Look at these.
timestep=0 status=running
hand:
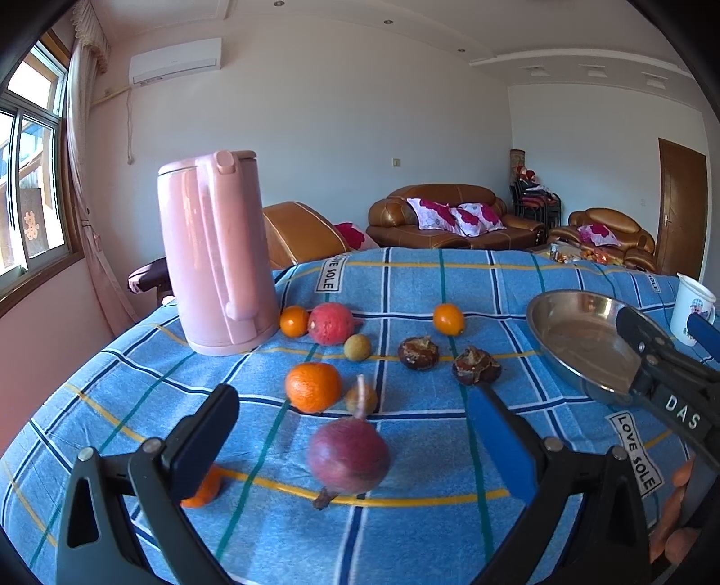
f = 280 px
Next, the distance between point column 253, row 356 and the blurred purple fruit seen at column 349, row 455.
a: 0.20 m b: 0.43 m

a

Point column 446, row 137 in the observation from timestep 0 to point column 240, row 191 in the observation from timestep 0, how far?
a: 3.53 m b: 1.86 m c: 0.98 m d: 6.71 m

a

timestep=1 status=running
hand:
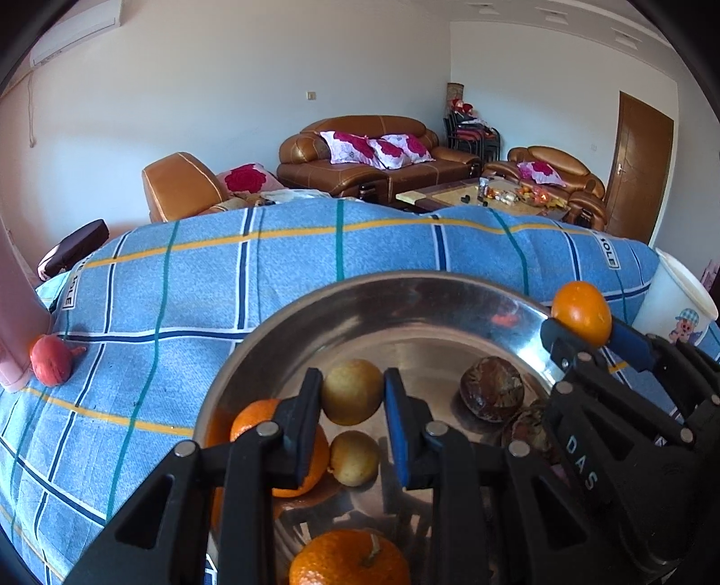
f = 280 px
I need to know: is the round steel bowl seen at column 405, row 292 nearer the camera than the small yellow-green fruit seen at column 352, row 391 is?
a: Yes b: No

b

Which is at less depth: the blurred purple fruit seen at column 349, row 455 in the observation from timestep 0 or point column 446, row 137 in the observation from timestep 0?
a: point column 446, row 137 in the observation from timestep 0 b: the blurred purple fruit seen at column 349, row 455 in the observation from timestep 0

b

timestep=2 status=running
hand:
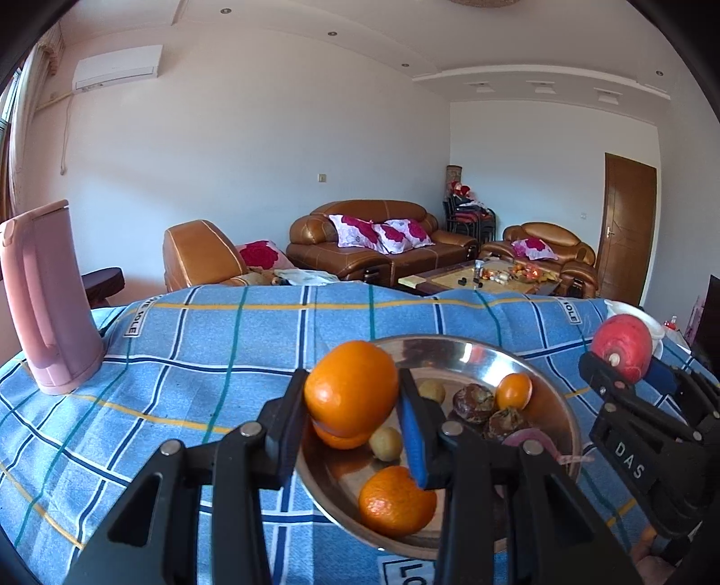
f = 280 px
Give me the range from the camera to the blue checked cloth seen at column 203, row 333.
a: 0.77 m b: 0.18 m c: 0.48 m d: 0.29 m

d

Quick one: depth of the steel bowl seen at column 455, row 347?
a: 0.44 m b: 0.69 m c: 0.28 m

c

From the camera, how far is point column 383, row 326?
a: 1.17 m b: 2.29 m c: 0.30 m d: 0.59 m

c

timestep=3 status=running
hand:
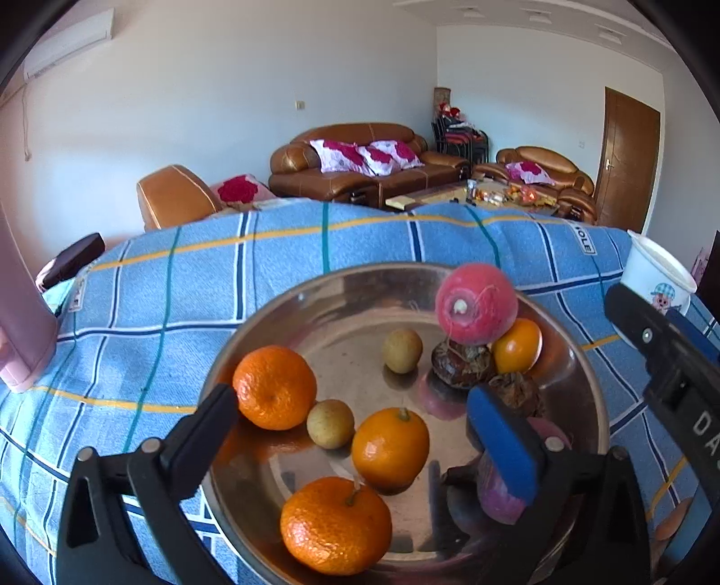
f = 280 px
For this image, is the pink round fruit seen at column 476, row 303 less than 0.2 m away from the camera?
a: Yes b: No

a

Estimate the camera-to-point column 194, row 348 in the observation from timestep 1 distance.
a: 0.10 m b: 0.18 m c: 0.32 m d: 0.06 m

b

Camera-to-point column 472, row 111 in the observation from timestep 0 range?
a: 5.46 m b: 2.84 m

b

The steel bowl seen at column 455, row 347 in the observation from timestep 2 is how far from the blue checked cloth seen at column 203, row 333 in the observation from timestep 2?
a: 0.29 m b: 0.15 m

a

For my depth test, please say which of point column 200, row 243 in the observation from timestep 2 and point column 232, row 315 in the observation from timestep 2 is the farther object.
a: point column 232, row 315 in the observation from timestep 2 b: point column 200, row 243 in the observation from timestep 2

b

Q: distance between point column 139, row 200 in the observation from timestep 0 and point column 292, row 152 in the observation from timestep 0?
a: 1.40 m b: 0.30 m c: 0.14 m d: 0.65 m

a

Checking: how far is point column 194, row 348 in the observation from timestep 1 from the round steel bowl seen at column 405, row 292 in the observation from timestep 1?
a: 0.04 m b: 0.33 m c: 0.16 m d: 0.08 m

c

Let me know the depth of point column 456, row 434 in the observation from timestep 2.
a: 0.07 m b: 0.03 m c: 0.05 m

a

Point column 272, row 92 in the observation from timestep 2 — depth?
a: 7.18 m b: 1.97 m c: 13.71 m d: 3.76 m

b

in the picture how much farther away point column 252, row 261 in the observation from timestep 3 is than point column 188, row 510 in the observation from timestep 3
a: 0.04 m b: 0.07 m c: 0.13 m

c

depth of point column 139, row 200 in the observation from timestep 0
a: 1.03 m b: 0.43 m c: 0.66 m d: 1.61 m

d

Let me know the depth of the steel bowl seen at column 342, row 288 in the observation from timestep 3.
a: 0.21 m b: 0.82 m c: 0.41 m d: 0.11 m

a

